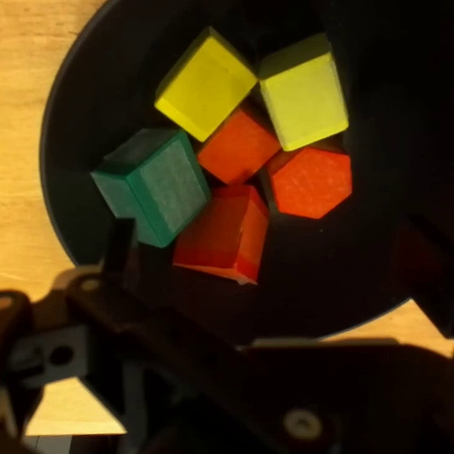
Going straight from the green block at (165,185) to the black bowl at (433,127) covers 4 inches.
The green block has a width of 2 inches.
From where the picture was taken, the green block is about 8 inches away.
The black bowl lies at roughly 8 inches from the camera.
